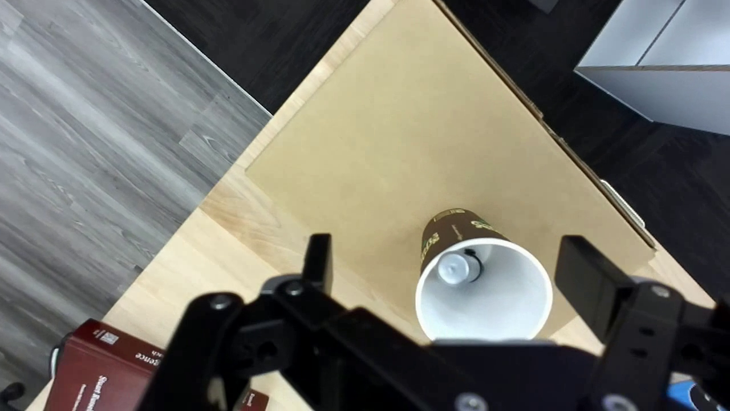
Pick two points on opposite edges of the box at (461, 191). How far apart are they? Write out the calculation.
Physical size ≈ 21.2 cm
Endpoints: (367, 284), (540, 115)
Size in the image = √((540 − 367)² + (284 − 115)²) = 242 px
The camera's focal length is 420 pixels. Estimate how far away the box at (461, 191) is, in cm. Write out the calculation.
Depth = focal length × physical size ÷ size in the image = 420 × 21.2 ÷ 242 = 36.8 cm
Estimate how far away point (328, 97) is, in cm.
34.3
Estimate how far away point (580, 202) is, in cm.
36.6
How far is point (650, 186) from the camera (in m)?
1.35
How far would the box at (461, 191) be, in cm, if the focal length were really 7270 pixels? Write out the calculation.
Depth = focal length × physical size ÷ size in the image = 7270 × 21.2 ÷ 242 = 636.9 cm
